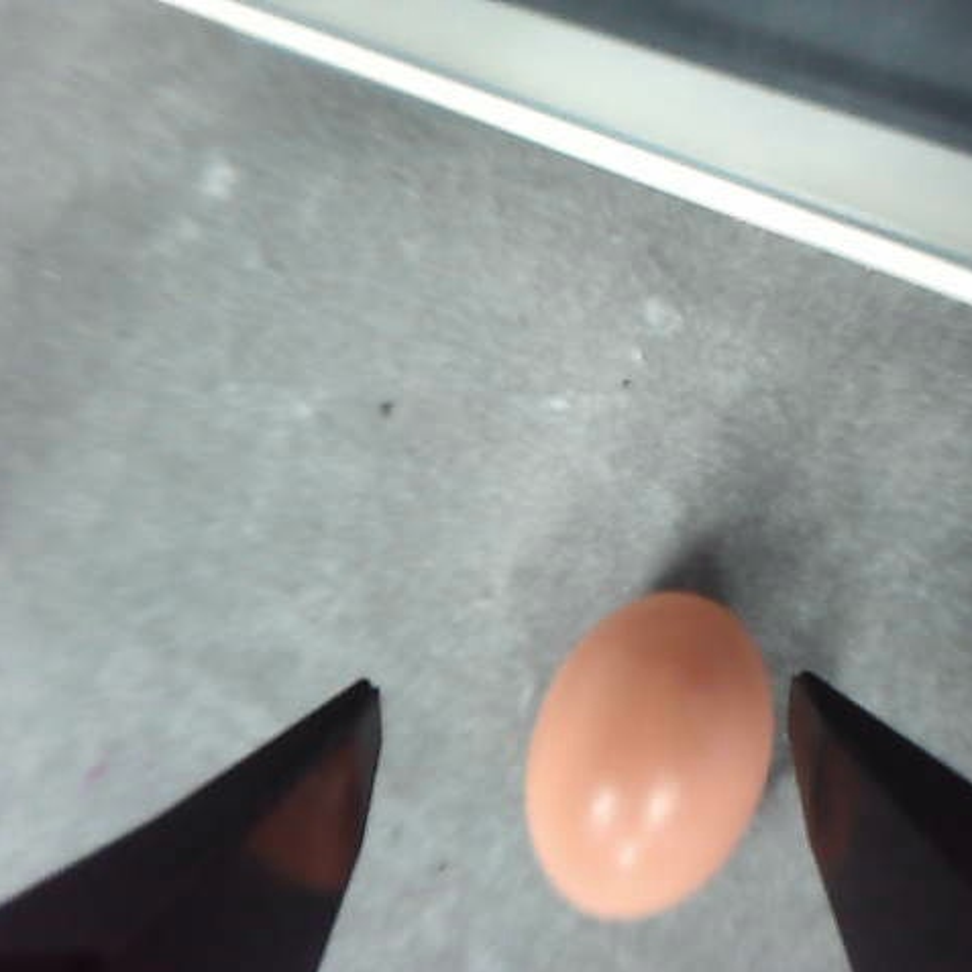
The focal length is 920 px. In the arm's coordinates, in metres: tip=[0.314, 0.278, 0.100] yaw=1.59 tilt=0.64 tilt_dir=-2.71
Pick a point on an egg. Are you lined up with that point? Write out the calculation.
Egg: pixel (649, 750)
Spot straight below the gripper: (646, 702)
Offset right in the image: about 0.001 m
Offset up in the image: about -0.007 m
Image right, in the arm's axes = (cos(yaw), sin(yaw)) = (cos(1.59), sin(1.59)) = (-0.019, 1.000)
Image up, in the arm's axes = (-sin(yaw), cos(yaw)) = (-1.000, -0.019)
Move = offset right * image right + offset up * image up = 0.001 * (-0.019, 1.000) + (-0.007) * (-1.000, -0.019) = (0.007, 0.001) m
Target = tip + move = (0.314, 0.278) + (0.007, 0.001) = (0.321, 0.279) m
Distance to move = sqrt(0.007^2 + 0.001^2) = 0.007 m
Lined up (within 0.02 m)? 0.007 < 0.02, so yes
